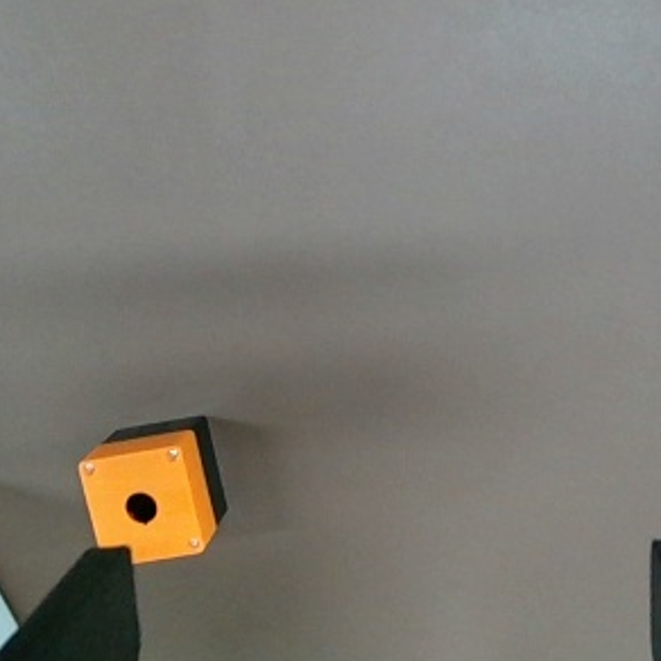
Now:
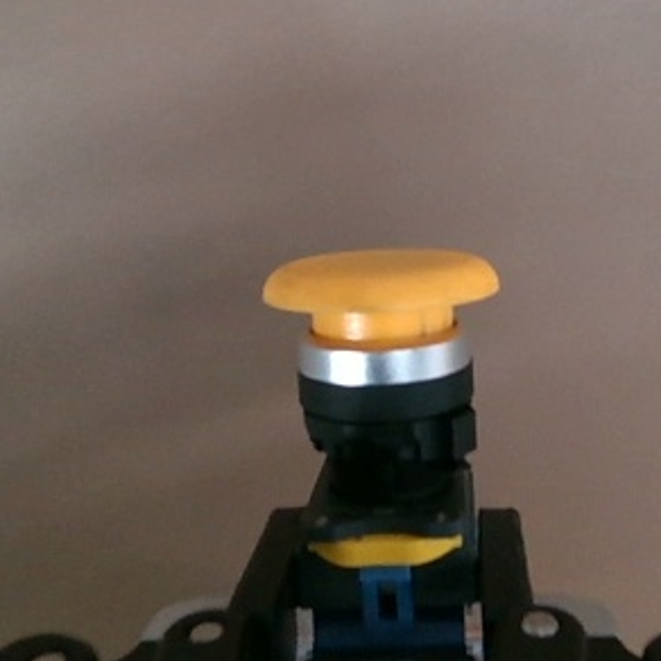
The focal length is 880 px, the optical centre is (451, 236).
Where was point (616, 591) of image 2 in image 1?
[307, 400]
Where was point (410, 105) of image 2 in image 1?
[241, 31]
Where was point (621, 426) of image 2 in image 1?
[331, 277]
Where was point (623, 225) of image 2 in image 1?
[356, 139]
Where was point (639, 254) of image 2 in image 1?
[363, 161]
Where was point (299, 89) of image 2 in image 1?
[176, 5]
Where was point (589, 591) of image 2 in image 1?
[289, 396]
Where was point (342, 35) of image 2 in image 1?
out of view
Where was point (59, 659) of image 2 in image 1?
on the gripper
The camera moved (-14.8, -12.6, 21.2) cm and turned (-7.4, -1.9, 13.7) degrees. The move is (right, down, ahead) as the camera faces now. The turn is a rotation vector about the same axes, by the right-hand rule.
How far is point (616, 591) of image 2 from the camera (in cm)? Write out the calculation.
Same point in image 1: (307, 400)
Lens distortion: small
Corrected for the turn = (307, 400) rotated by (7.4, 1.9, -13.7) degrees = (367, 310)
Shift in y = 310 - 591 = -281 px
Pixels from centre = 310 - 236 = 74 px
Depth = (focal length × move down - pixels from centre × move ahead) / shift = (880 × (-12.6) - 74 × 21.2) / (-281) = (-11088 - 1568.8) / (-281) = -12656.8 / (-281) = 45.0 cm
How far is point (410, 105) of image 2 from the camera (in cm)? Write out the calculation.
Same point in image 1: (241, 31)
Lens distortion: small
Corrected for the turn = (241, 31) rotated by (7.4, 1.9, -13.7) degrees = (207, -35)
Shift in x = 207 - 410 = -203 px
Pixels from centre = 207 - 451 = -244 px
Depth = (focal length × move right - pixels from centre × move ahead) / shift = (880 × (-14.8) - (-244) × 21.2) / (-203) = (-13024 - (-5172.8)) / (-203) = -7851.2 / (-203) = 38.7 cm
